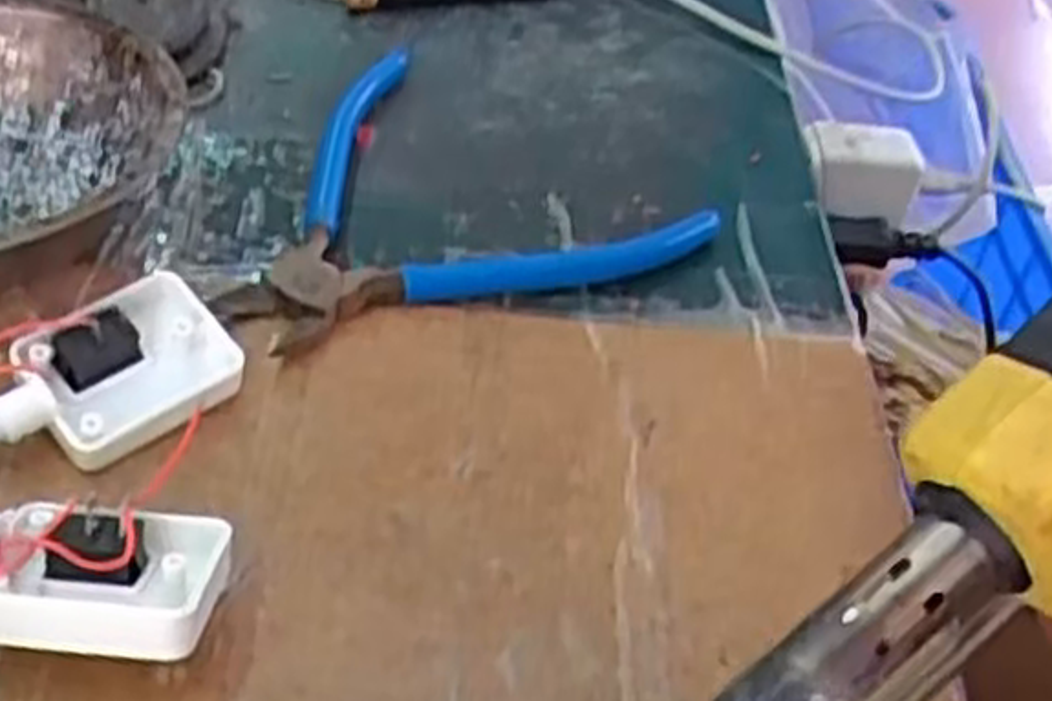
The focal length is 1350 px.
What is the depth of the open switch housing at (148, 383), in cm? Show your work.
Edge pixels: (45, 426), (226, 328)
Real size across the view ≈ 5.1 cm
Apparent size = √((226 − 45)² + (426 − 328)²) = 206 px
Distance = focal length × real size ÷ apparent size = 1350 × 5.1 ÷ 206 = 33.4 cm
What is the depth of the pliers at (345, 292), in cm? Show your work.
Edge pixels: (354, 80), (691, 254)
Real size across the view ≈ 11.6 cm
Apparent size = √((691 − 354)² + (254 − 80)²) = 379 px
Distance = focal length × real size ÷ apparent size = 1350 × 11.6 ÷ 379 = 41.3 cm
